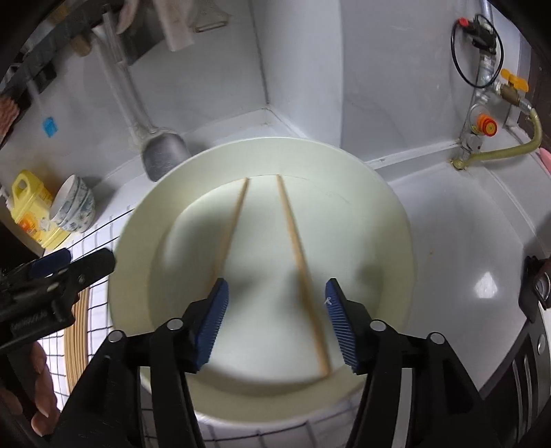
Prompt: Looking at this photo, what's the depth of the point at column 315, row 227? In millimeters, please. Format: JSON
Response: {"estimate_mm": 228}

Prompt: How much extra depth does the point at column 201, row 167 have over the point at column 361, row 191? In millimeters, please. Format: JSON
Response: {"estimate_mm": 40}

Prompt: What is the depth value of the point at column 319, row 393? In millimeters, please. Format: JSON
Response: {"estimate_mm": 120}

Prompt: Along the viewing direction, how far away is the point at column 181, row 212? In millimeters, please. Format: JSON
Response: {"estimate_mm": 268}

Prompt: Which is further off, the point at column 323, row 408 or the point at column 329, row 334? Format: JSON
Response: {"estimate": "point at column 329, row 334"}

